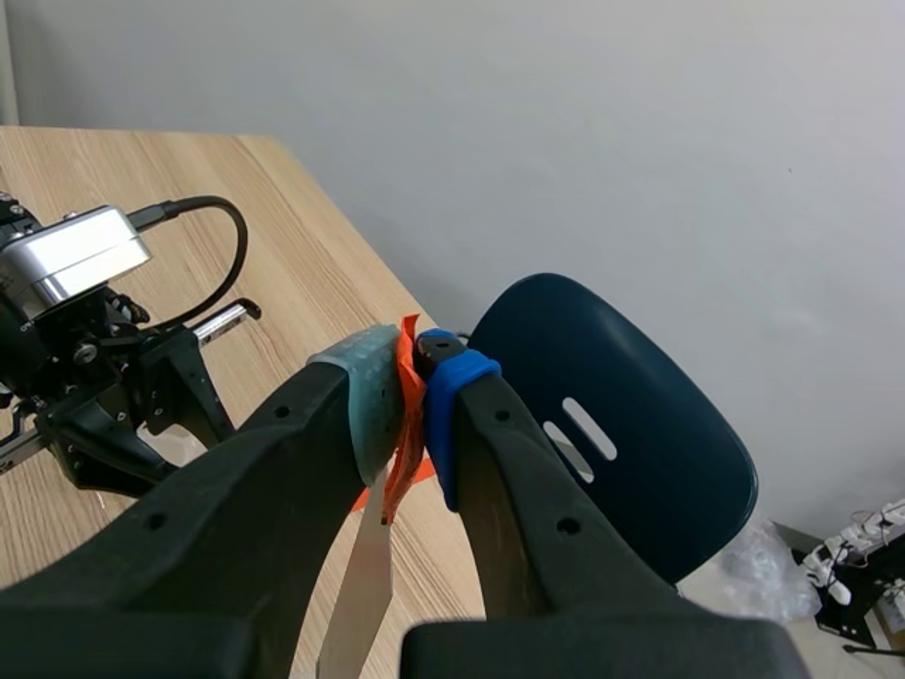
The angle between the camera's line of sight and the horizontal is 38°.
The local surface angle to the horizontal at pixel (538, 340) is 73°.
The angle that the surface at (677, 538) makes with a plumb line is 11°.
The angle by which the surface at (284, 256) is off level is 0°.
